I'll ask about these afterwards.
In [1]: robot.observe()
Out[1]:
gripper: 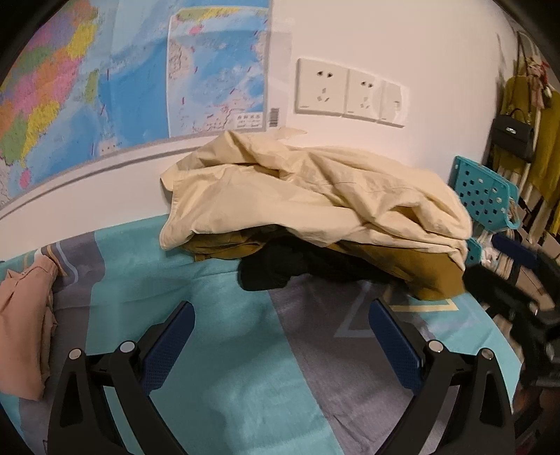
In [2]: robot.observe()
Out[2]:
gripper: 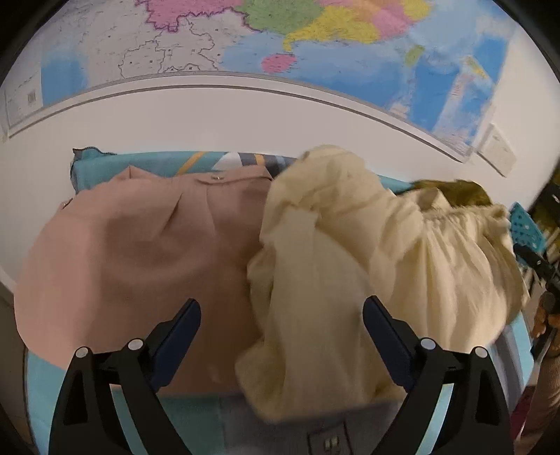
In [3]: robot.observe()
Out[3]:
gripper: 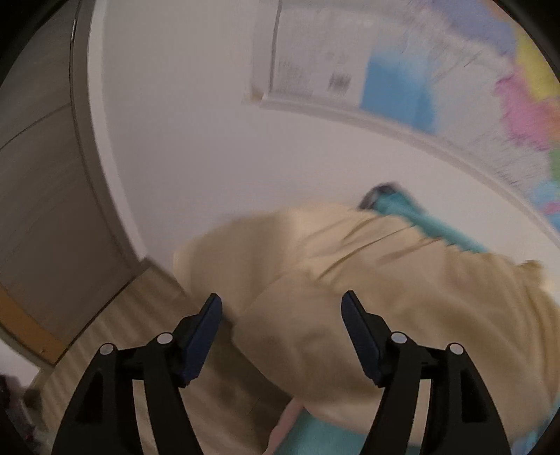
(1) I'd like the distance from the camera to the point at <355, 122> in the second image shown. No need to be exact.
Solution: 26 centimetres
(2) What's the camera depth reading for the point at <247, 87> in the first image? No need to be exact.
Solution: 23 centimetres
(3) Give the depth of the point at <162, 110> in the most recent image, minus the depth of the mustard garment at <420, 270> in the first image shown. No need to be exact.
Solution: 15 centimetres
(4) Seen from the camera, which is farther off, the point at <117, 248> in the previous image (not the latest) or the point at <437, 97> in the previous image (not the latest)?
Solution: the point at <437, 97> in the previous image (not the latest)
